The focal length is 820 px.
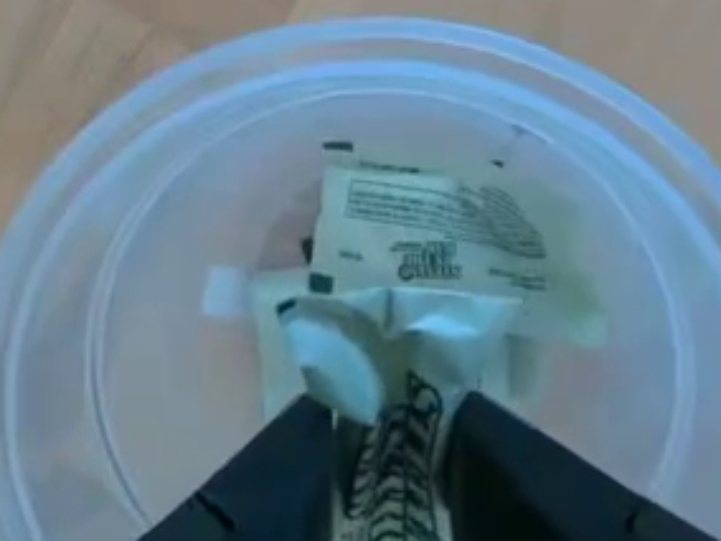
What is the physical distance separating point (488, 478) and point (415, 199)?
4.3cm

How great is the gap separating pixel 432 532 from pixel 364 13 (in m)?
0.112

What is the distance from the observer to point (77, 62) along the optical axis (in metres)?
0.180

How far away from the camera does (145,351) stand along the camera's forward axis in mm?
180

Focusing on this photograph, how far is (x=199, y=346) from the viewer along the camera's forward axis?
7.17 inches

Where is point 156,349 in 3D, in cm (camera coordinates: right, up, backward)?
(-4.6, -1.8, -18.0)

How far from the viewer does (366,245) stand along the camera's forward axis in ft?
0.361

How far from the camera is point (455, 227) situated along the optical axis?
113 mm

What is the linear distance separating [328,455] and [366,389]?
1.5 centimetres

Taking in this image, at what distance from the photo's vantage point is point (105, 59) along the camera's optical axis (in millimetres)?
179

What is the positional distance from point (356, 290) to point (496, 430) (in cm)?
2.7

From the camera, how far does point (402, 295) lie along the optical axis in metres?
0.105

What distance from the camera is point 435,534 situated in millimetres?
103

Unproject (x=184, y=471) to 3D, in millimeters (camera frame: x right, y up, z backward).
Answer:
(-41, -47, -188)

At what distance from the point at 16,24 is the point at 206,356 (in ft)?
0.282

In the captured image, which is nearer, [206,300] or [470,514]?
[470,514]

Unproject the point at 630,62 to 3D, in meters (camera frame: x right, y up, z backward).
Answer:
(0.054, 0.042, -0.173)

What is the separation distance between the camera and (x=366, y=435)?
0.328 feet

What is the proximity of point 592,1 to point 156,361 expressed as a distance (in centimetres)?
11.9
